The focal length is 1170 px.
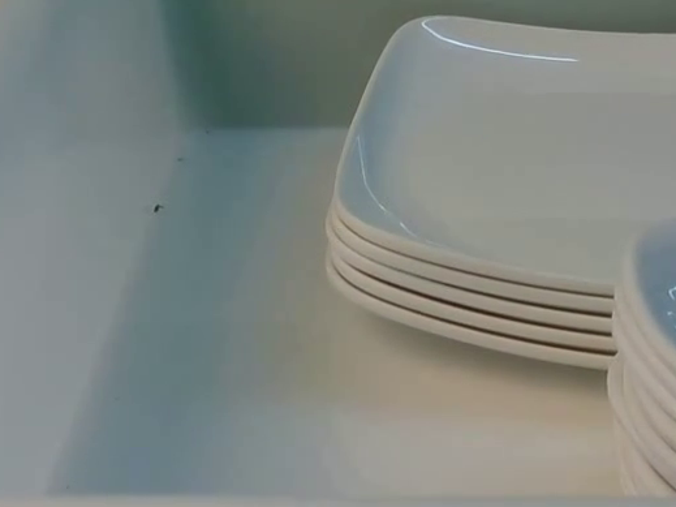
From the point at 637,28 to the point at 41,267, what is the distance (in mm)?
335

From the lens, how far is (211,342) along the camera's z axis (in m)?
0.43

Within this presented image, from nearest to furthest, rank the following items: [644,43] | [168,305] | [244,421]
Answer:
[244,421], [168,305], [644,43]

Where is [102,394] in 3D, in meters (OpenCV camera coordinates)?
(-0.081, 0.048, 0.405)

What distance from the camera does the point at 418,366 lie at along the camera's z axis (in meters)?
0.41

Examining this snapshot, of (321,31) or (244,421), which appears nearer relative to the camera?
(244,421)

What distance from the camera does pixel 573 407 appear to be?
390mm

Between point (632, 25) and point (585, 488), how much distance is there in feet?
0.99

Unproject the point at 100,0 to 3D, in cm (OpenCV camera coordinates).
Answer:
(-9.3, -9.9, 47.3)

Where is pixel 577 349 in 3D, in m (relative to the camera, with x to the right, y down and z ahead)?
(0.079, 0.032, 0.385)

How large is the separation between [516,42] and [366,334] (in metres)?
0.19

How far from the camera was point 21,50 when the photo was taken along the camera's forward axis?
389 millimetres

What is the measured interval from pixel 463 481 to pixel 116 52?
238mm

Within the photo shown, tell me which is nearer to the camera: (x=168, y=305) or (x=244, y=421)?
(x=244, y=421)

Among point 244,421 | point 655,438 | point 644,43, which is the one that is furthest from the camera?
point 644,43

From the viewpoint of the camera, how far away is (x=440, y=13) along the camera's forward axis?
58.4cm

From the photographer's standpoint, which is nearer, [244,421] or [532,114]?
[244,421]

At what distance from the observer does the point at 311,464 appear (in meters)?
0.37

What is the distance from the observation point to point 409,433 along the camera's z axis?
14.97 inches

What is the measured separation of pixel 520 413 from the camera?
0.39 metres

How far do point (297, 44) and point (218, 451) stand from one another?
10.89 inches

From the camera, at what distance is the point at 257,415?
1.282ft

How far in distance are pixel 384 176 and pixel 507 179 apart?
4.9cm
